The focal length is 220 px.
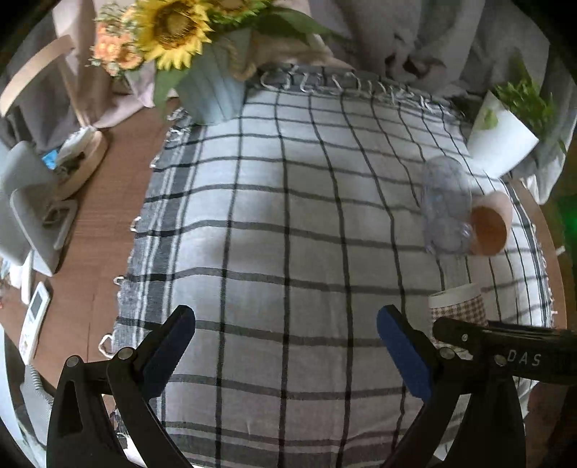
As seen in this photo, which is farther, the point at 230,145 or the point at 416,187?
the point at 230,145

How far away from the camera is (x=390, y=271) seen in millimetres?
217

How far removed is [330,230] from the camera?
236 millimetres

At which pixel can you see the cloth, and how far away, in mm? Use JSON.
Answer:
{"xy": [289, 216], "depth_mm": 240}

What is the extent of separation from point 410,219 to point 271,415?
0.267 metres

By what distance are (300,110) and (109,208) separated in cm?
35.6

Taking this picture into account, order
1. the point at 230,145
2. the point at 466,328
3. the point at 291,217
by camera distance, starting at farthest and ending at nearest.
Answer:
the point at 230,145 → the point at 291,217 → the point at 466,328

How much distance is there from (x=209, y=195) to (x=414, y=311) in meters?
0.268

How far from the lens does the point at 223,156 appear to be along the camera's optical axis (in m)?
0.283

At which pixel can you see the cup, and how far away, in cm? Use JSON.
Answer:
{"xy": [458, 306], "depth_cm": 12.8}

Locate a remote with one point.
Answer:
(34,320)

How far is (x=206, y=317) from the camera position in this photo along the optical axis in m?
0.195

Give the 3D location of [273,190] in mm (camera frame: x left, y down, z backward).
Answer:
(15, -63, -256)

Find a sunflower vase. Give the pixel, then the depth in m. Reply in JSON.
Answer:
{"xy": [213, 90], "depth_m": 0.256}

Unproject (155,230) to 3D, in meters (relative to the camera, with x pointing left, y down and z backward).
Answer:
(0.156, -0.017, -0.232)

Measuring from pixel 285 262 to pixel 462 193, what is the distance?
222mm

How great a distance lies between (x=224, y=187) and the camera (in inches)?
10.17

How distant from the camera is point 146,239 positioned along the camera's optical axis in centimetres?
22.6

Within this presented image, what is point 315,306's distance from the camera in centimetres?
20.2

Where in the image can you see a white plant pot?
(501, 137)

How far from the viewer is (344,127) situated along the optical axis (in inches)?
12.50

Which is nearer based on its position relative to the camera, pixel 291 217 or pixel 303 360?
pixel 303 360
